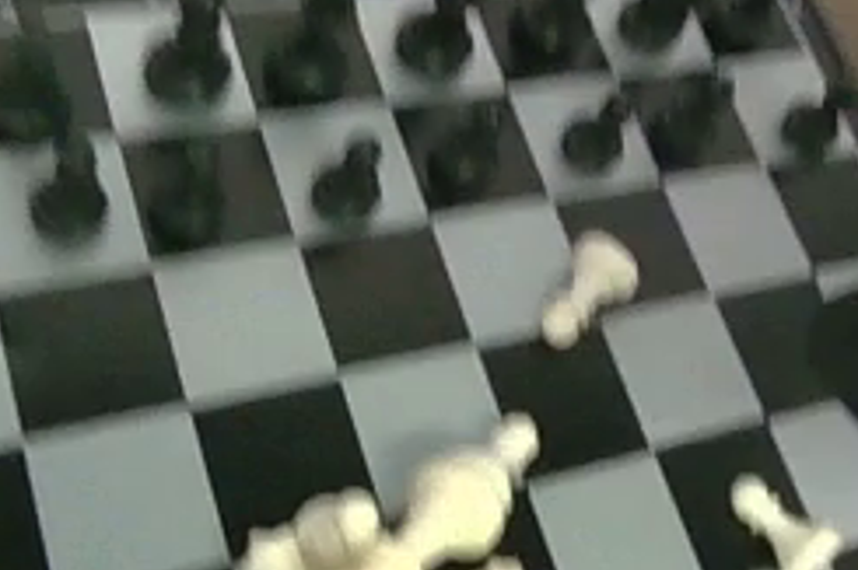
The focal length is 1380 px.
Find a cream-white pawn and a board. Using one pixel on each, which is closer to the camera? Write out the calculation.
Cream-white pawn: pixel (604, 274), depth ~ 30.8 cm
Board: pixel (50, 431), depth ~ 26.0 cm
Comparison: 26.0 < 30.8
Answer: board
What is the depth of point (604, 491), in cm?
29.4
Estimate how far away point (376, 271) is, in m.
0.30
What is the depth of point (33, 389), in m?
0.26
